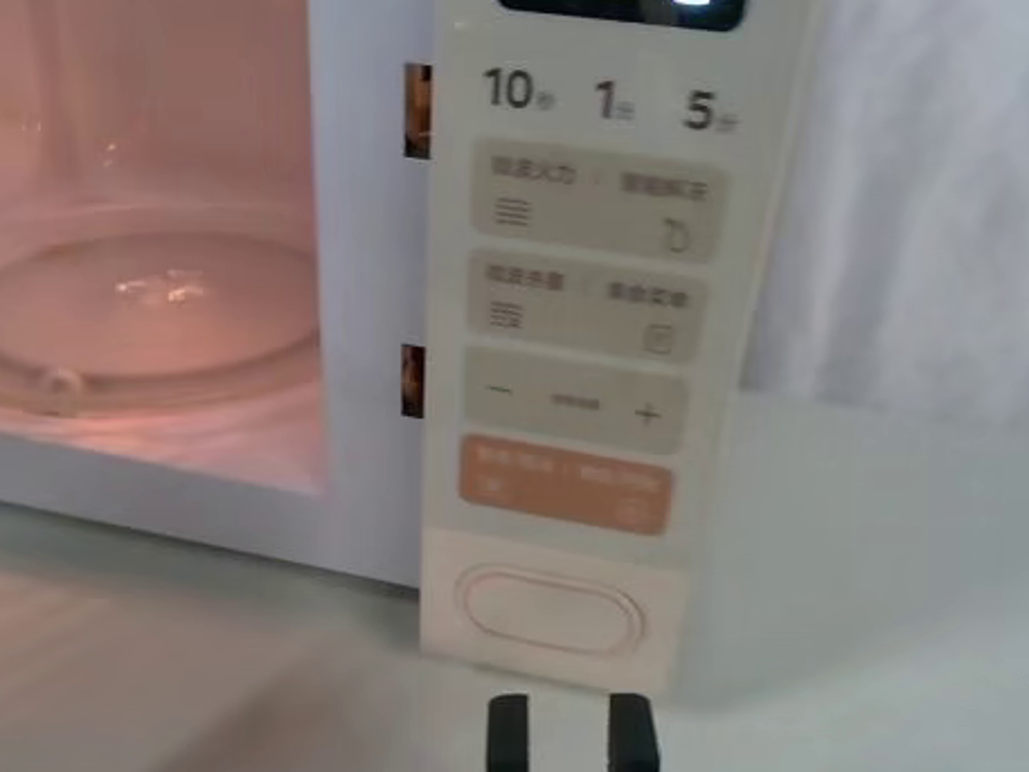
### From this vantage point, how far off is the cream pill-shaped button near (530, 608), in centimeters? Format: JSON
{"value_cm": 26.6}

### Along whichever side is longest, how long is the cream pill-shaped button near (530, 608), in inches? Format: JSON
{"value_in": 2.2}

